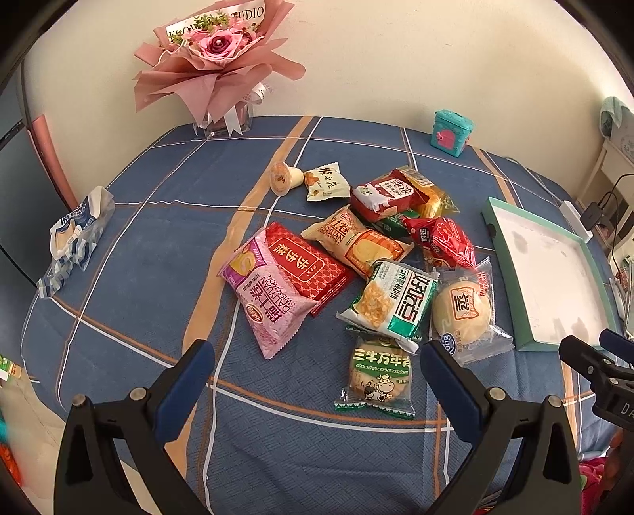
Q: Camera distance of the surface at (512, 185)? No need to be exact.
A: 0.37 m
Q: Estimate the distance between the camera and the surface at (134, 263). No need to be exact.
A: 0.25 m
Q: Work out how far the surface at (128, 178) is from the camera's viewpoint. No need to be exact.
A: 0.38 m
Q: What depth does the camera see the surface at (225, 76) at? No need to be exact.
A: 0.31 m
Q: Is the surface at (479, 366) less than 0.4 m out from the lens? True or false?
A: true
